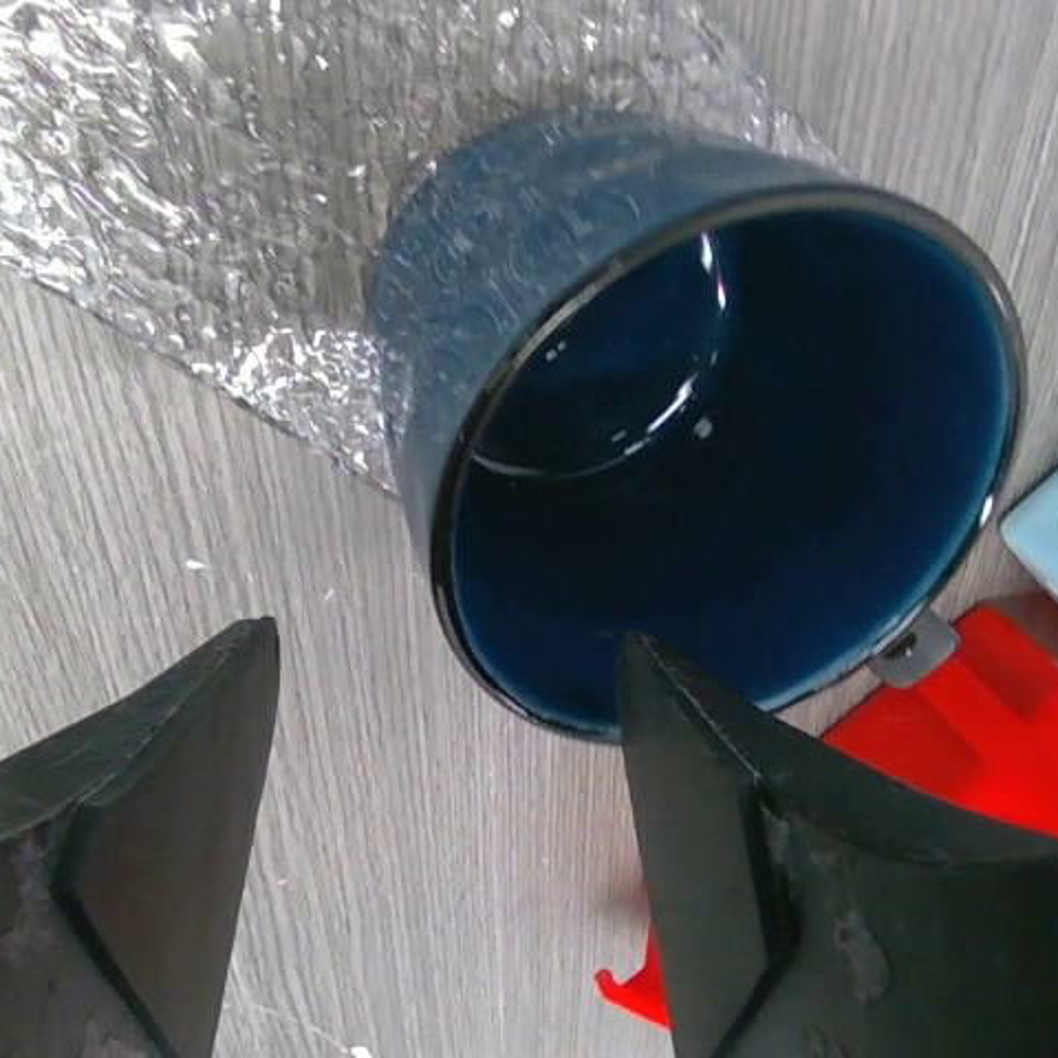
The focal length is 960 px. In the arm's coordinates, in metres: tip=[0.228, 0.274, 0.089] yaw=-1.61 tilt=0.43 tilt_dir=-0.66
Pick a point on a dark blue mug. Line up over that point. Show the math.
Dark blue mug: pixel (697, 336)
Where the gripper would land: (359, 440)
Offset right in the picture ≈ 0.071 m
Offset up in the picture ≈ 0.024 m
Picture right, in the arm's axes = (cos(yaw), sin(yaw)) = (cos(-1.61), sin(-1.61)) = (-0.039, -0.999)
Picture up, in the arm's axes = (-sin(yaw), cos(yaw)) = (0.999, -0.039)
Move = offset right × picture right + offset up × picture up = 0.071 × (-0.039, -0.999) + 0.024 × (0.999, -0.039) = (0.021, -0.072) m
Target = tip + move = (0.228, 0.274) + (0.021, -0.072) = (0.249, 0.202) m
Length of the move = √(0.021² + (-0.072)²) = 0.075 m
Lined up before the move (within 0.02 m)? 0.075 ≥ 0.02, so no
